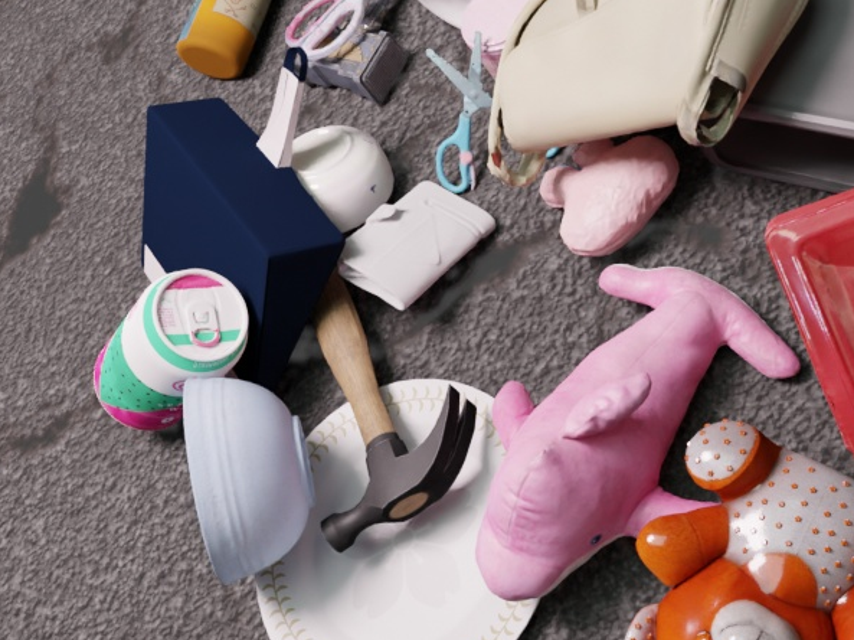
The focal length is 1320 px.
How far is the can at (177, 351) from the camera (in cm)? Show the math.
Opposite edges: (233, 284), (106, 412)
True span ≈ 14.3 cm
Apparent span = √((233 - 106)² + (412 - 284)²) = 180 px
Depth = focal length × true span / apparent span = 1320 × 14.3 / 180 = 104.9 cm
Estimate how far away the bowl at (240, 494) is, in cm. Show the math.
Opposite edges: (215, 377), (255, 574)
True span ≈ 14.6 cm
Apparent span = √((255 - 215)² + (574 - 377)²) = 201 px
Depth = focal length × true span / apparent span = 1320 × 14.6 / 201 = 95.9 cm
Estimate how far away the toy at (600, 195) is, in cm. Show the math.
Opposite edges: (560, 237), (670, 147)
True span ≈ 10.8 cm
Apparent span = √((670 - 560)² + (237 - 147)²) = 142 px
Depth = focal length × true span / apparent span = 1320 × 10.8 / 142 = 100.4 cm
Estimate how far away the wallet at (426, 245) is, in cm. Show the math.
Opposite edges: (359, 288), (461, 197)
True span ≈ 10.8 cm
Apparent span = √((461 - 359)² + (288 - 197)²) = 137 px
Depth = focal length × true span / apparent span = 1320 × 10.8 / 137 = 104.1 cm
